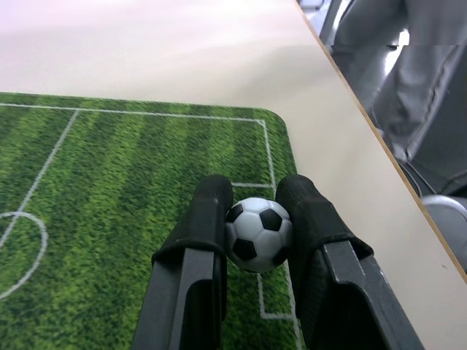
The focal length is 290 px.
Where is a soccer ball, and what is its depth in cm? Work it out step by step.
Location: (258, 225)
Edges: (259, 198), (259, 272)
Apparent size = 272 - 198 = 74 px
Physical size ~ 2.1 cm
Distance from the camera = focal length * physical size / apparent size = 290 * 2.1 / 74 = 8.2 cm
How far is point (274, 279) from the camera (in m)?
0.105
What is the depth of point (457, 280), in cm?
11.1
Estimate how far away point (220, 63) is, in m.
0.219
